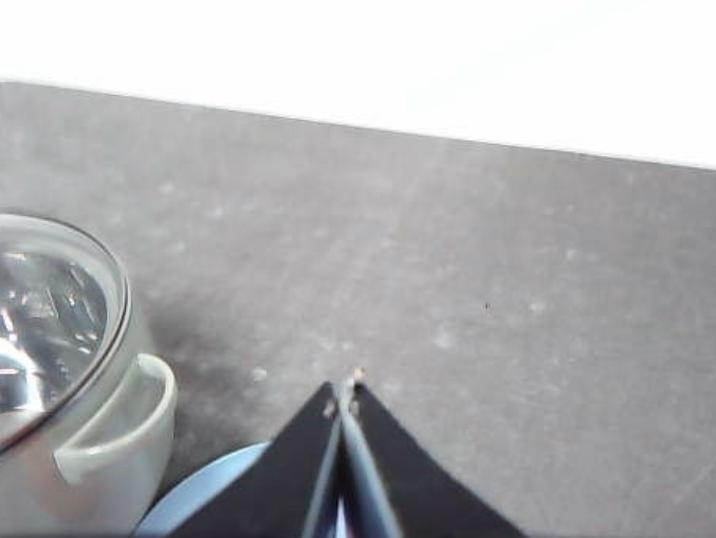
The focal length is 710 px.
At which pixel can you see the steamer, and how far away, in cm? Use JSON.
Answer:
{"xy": [93, 431], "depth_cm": 34.3}

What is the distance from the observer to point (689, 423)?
0.48 meters

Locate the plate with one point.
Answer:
(202,494)

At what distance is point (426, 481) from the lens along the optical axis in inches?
3.62

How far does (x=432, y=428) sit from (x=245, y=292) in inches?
8.17

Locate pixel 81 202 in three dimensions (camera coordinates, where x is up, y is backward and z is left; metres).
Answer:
(0.068, -0.723, 0.283)

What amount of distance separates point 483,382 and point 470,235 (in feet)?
0.59

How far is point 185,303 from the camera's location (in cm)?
59.1

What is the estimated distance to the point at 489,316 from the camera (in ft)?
1.86

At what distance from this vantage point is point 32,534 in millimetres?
335

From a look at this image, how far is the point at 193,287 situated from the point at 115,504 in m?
0.26

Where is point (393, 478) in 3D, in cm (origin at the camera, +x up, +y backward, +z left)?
(-2.7, -9.2, -0.5)

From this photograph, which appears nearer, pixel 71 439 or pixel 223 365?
pixel 71 439

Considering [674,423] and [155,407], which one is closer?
[155,407]

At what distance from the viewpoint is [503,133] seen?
792 millimetres

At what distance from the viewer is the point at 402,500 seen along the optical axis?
86 mm

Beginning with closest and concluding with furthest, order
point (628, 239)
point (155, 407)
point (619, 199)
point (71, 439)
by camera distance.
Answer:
point (71, 439)
point (155, 407)
point (628, 239)
point (619, 199)

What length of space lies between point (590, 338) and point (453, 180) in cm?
24.8

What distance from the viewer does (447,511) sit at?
8.4 centimetres
